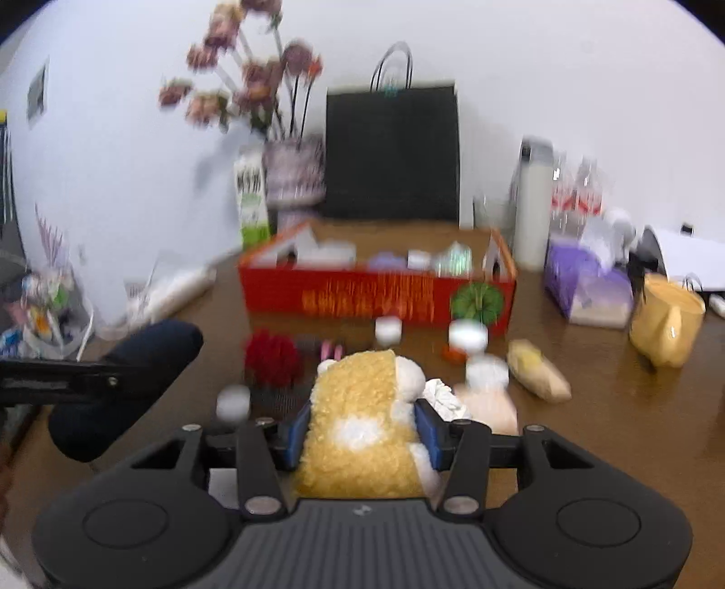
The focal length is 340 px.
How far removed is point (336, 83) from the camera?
58.6 centimetres

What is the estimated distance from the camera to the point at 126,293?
1.124 metres

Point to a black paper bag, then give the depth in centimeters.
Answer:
(392, 154), 54.8 centimeters

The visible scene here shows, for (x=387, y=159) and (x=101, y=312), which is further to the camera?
(x=101, y=312)

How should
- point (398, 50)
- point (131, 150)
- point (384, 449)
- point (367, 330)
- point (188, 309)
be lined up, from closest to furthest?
point (384, 449), point (367, 330), point (188, 309), point (398, 50), point (131, 150)

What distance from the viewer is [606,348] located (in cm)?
31.8

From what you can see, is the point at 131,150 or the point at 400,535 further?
the point at 131,150

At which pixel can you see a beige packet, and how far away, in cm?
[539,372], 27.1 cm

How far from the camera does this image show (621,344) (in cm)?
32.2

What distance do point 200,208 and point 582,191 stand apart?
3.101 feet

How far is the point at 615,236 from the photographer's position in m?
0.331

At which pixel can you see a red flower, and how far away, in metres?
[272, 358], 0.271 metres

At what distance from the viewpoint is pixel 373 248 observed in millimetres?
561

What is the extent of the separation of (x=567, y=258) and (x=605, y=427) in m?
0.257

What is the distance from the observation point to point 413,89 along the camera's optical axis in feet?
1.579

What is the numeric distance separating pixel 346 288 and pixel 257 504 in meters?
0.321

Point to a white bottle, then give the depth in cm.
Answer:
[533, 204], 49.0 cm

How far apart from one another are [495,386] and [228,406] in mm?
224

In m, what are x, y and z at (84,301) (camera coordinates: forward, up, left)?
(1.291, 0.126, 1.445)

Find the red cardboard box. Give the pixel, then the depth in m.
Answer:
(376, 295), 0.362 m

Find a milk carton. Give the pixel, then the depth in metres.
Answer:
(252, 200), 0.682 metres

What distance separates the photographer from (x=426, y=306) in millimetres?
353

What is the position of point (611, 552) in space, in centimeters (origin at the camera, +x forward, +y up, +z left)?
(3.5, -3.8, -4.1)
